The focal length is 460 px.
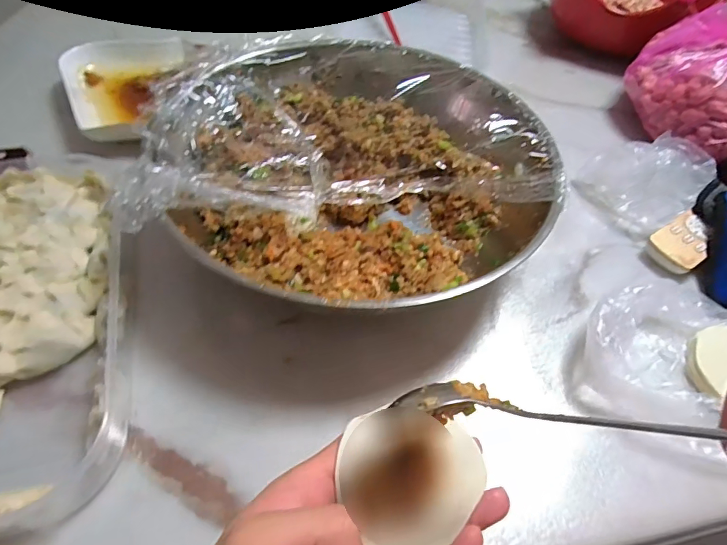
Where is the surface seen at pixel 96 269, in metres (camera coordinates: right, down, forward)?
(-0.213, -0.003, 0.372)

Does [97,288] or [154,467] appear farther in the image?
[97,288]

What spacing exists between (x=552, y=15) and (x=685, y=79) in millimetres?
295

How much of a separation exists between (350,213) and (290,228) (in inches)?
2.55

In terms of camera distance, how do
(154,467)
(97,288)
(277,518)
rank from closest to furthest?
(277,518) < (154,467) < (97,288)

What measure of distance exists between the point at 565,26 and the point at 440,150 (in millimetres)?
431

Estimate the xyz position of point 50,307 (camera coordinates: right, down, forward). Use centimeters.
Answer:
(-22.7, 2.5, 33.8)

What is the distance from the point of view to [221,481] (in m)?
0.29

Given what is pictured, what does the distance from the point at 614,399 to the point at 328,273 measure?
0.24 meters

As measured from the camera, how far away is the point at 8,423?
311 mm

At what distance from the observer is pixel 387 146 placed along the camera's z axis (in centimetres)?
45.5

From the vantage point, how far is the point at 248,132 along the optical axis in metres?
0.43

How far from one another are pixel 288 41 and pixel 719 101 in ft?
1.49

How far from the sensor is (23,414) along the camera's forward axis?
316 millimetres

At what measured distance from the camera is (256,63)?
1.501ft

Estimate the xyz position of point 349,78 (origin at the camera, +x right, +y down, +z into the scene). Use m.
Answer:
(-0.016, -0.215, 0.507)

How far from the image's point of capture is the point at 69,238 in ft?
1.26

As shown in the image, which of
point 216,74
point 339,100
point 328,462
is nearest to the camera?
point 328,462

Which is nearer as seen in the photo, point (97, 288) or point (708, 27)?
point (97, 288)

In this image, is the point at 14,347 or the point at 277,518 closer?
the point at 277,518

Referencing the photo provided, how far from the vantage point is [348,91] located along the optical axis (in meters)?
0.51

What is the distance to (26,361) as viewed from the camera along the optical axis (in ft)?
1.05

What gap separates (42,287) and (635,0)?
862mm
